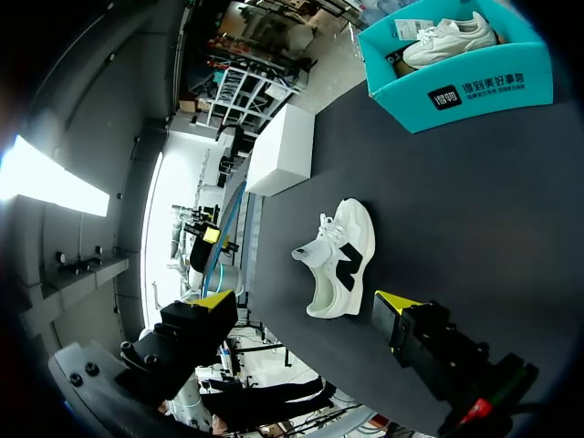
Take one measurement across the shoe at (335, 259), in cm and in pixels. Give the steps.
Actual size ~ 23.6 cm
Endpoints: (329, 216), (343, 315)
Apparent size = sqrt((343 - 329)**2 + (315 - 216)**2) = 100 px
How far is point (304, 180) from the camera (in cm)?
71.8
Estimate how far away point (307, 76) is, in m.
2.730
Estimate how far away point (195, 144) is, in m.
4.010
